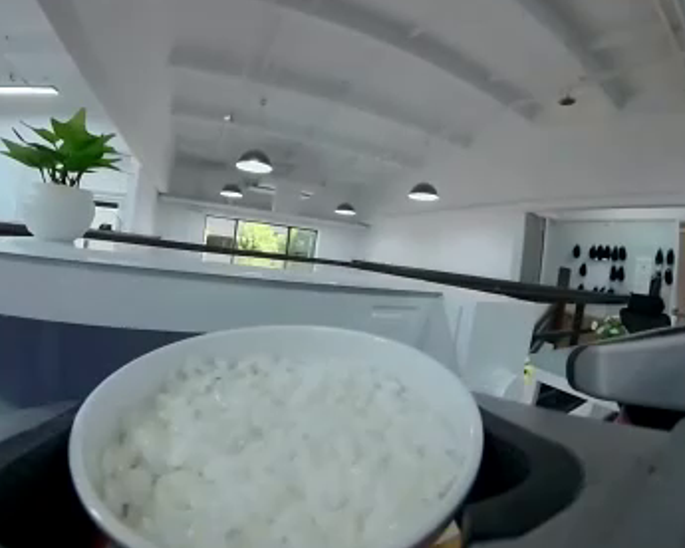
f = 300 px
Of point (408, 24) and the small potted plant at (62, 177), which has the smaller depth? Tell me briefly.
The small potted plant at (62, 177), I think.
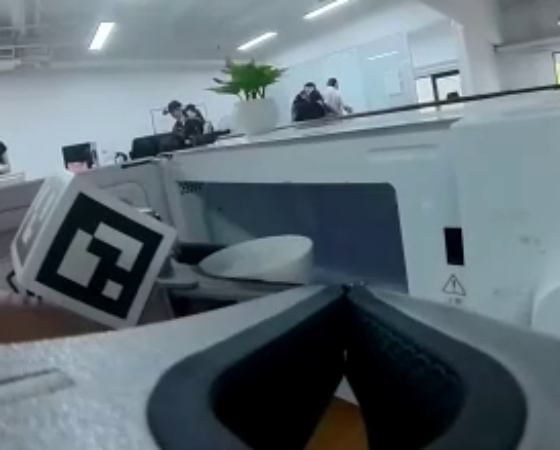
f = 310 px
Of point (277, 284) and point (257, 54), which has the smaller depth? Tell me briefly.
Point (277, 284), I think.
